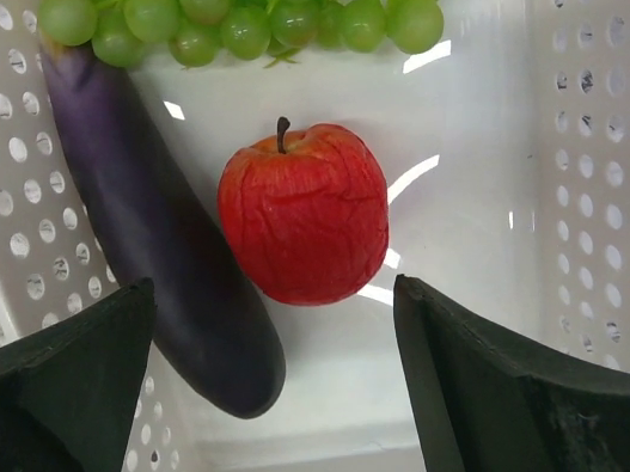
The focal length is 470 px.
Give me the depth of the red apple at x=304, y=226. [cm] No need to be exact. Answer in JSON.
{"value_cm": 15}
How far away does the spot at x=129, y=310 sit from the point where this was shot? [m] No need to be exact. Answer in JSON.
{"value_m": 0.12}
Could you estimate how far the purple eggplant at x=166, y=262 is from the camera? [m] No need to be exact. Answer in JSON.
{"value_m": 0.17}
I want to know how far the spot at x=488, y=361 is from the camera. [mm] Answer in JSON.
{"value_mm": 81}
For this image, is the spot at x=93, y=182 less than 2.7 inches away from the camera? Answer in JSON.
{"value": false}
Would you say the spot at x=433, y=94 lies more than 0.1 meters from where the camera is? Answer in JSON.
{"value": true}
